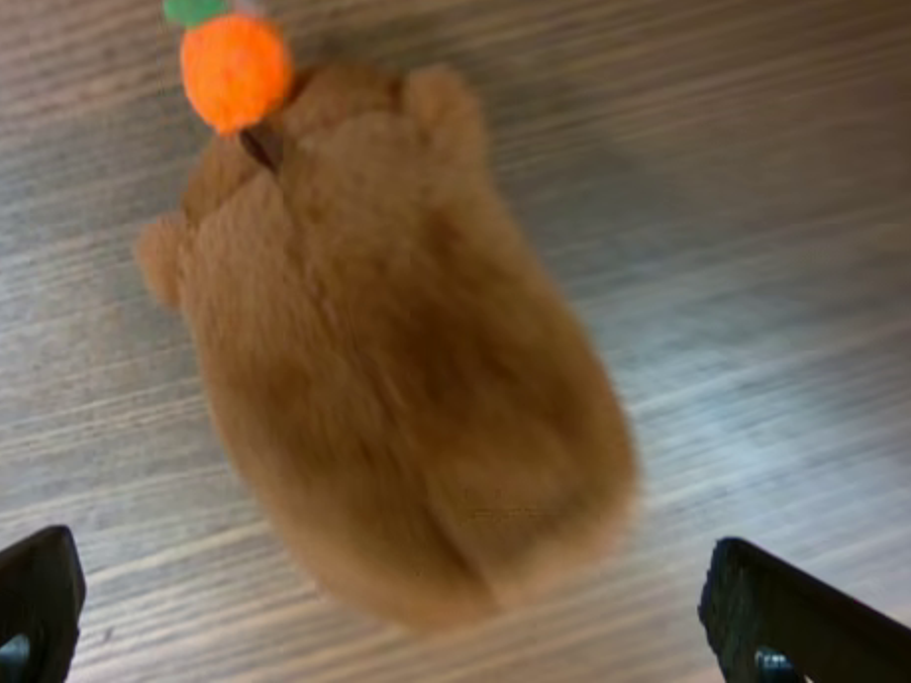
If a vertical line is drawn on the image halfway between the orange ball and the brown plush toy, is the orange ball to its right or left?
Options: left | right
-> left
To line the brown plush toy up horizontally with the orange ball in the image, which way should it slide, left or right?
Options: right | left
-> left
